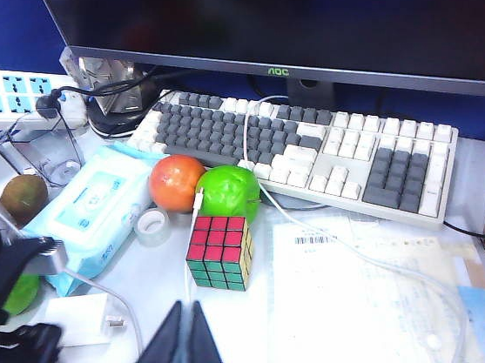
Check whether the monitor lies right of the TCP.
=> Yes
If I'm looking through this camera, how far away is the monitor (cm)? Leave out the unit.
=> 34.4
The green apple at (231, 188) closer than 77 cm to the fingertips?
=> Yes
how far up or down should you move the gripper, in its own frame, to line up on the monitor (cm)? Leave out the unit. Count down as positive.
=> -0.3
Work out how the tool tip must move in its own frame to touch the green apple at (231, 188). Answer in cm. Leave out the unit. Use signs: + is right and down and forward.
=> 1.1, 19.1, 30.4
